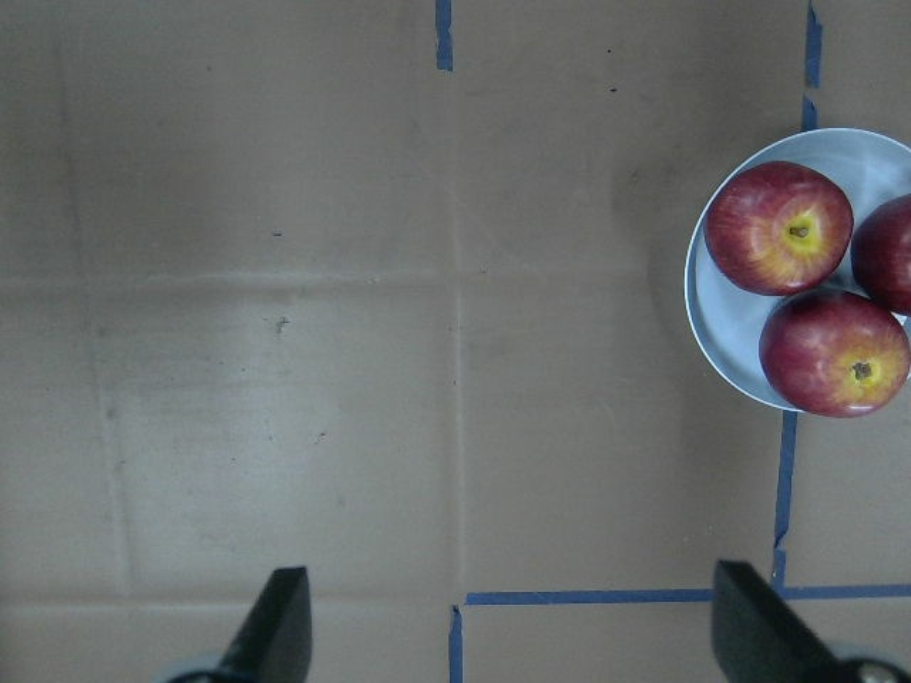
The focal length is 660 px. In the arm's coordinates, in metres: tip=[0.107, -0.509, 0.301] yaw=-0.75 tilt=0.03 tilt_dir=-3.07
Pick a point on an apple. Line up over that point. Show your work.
Apple: pixel (779, 224)
Where the gripper would land: (485, 377)
Error right in the picture ≈ 0.165 m
Error up in the picture ≈ 0.097 m
Picture right, in the arm's axes = (cos(yaw), sin(yaw)) = (cos(-0.75), sin(-0.75)) = (0.732, -0.682)
Picture up, in the arm's axes = (-sin(yaw), cos(yaw)) = (0.682, 0.732)
Move = error right × picture right + error up × picture up = 0.165 × (0.732, -0.682) + 0.097 × (0.682, 0.732) = (0.187, -0.042) m
New position = tip + move = (0.107, -0.509) + (0.187, -0.042) = (0.294, -0.551) m
Length of the move = √(0.187² + (-0.042)²) = 0.192 m
Lined up before the move (within 0.02 m)? 0.192 ≥ 0.02, so no
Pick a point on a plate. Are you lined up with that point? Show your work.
Plate: pixel (864, 162)
Where the gripper would land: (485, 377)
Error right in the picture ≈ 0.248 m
Error up in the picture ≈ 0.139 m
Picture right, in the arm's axes = (cos(yaw), sin(yaw)) = (cos(-0.75), sin(-0.75)) = (0.732, -0.682)
Picture up, in the arm's axes = (-sin(yaw), cos(yaw)) = (0.682, 0.732)
Move = error right × picture right + error up × picture up = 0.248 × (0.732, -0.682) + 0.139 × (0.682, 0.732) = (0.276, -0.067) m
New position = tip + move = (0.107, -0.509) + (0.276, -0.067) = (0.383, -0.576) m
Length of the move = √(0.276² + (-0.067)²) = 0.284 m
Lined up (within 0.02 m)? 0.284 ≥ 0.02, so no
